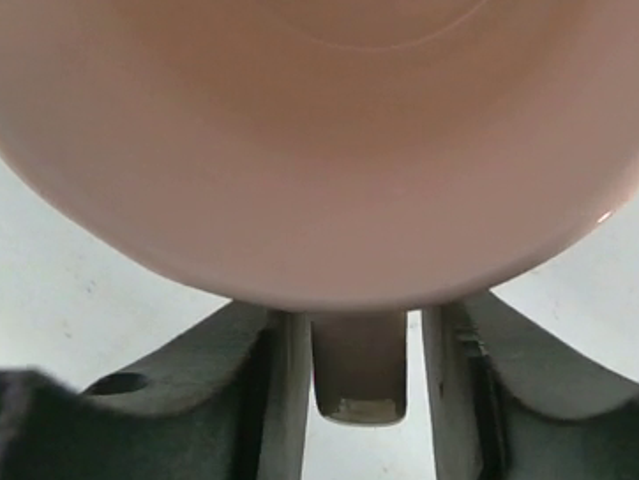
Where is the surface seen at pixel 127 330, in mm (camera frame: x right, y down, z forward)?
(-56, 26, 212)

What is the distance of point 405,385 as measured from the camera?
10.9cm

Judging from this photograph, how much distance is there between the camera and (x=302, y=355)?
12.9 cm

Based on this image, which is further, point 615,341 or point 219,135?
point 615,341

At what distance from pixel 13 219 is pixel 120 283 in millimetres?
33

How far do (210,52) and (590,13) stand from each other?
59 mm

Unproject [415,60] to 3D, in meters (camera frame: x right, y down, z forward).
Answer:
(0.018, -0.033, 0.125)

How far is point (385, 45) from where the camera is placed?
135mm

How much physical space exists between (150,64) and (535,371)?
0.214 feet

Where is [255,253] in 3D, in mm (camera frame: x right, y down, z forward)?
(-7, 1, 82)

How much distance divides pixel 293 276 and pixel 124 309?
0.137m

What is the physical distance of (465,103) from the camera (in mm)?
96

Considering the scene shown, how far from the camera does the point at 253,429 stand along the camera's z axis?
8.5 cm

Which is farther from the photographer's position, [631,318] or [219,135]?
[631,318]

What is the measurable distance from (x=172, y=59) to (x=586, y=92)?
59mm

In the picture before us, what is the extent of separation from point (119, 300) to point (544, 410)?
0.164 metres

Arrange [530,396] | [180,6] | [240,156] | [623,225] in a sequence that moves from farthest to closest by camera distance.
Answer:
[623,225]
[180,6]
[240,156]
[530,396]

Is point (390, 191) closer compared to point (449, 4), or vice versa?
point (390, 191)

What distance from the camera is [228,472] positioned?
0.234 feet

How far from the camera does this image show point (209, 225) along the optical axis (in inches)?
3.27

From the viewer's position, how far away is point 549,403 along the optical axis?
66 millimetres

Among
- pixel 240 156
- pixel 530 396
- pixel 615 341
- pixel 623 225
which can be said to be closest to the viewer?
pixel 530 396

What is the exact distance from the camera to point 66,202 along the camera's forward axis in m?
0.079
